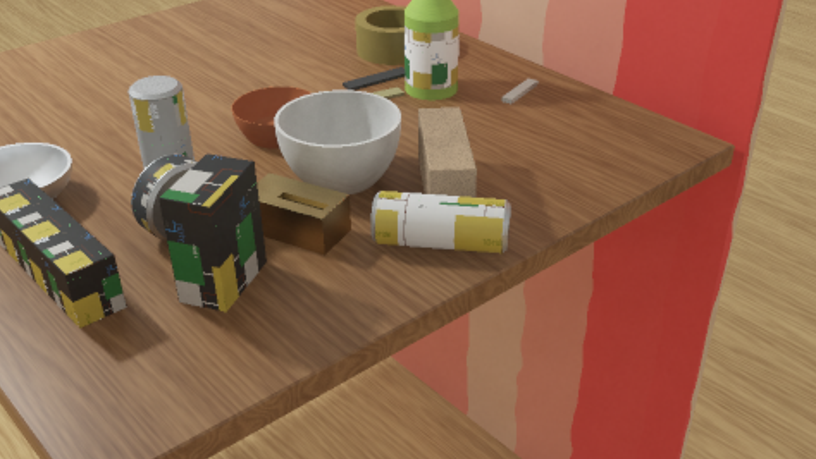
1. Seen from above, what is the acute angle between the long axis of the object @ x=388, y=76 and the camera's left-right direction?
around 33 deg
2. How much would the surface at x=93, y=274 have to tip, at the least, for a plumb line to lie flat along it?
around 1 deg
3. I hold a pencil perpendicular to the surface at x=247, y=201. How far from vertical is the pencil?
around 90 deg
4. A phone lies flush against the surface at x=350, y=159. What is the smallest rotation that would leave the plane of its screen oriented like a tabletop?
around 84 deg
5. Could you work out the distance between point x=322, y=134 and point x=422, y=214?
around 23.4 centimeters
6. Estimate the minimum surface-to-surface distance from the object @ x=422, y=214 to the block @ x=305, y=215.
around 2.8 centimeters
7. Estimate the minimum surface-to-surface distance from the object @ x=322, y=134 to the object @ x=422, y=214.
around 5.1 centimeters
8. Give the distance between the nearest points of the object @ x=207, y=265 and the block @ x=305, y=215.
around 3.7 centimeters
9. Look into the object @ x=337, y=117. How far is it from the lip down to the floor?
around 6.7 centimeters
